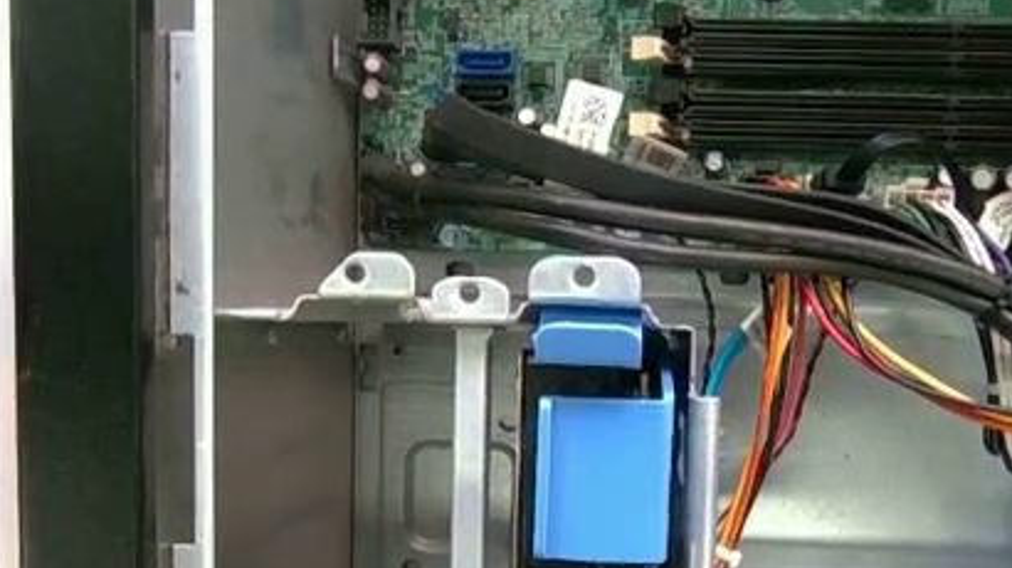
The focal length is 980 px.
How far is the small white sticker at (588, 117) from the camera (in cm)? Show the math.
Physical span ≈ 1.4 cm
Opposite edges: (579, 147), (597, 88)
Apparent span = √((597 − 579)² + (147 − 88)²) = 62 px
Depth = focal length × physical span / apparent span = 980 × 1.4 / 62 = 22.1 cm
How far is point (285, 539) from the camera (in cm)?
25.1
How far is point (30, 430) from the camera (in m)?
0.143
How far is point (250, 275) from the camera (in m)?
0.220
